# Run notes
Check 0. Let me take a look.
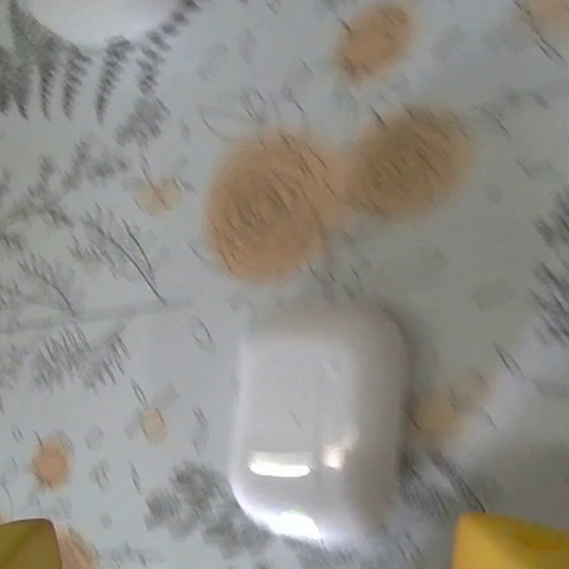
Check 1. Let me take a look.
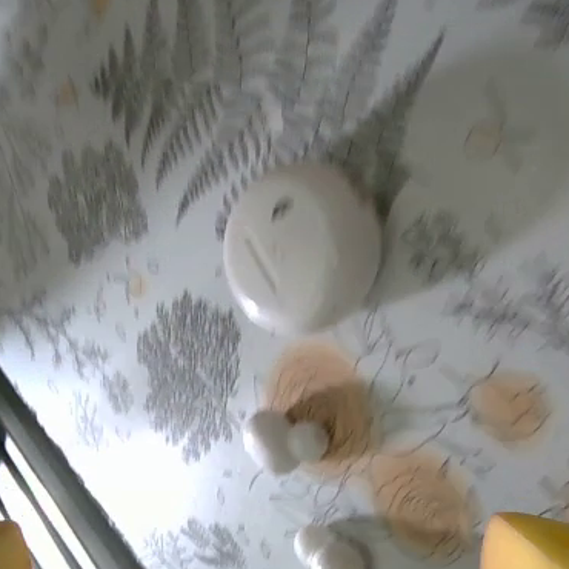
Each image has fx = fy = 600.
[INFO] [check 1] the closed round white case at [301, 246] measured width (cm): 4.8
